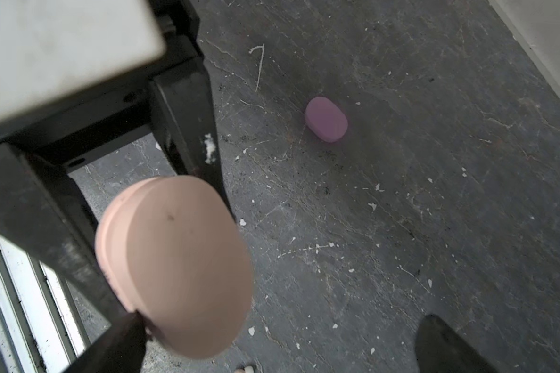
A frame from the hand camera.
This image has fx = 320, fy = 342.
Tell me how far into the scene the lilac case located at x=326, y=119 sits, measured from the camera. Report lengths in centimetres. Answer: 40.4 centimetres.
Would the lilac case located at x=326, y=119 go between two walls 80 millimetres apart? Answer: Yep.
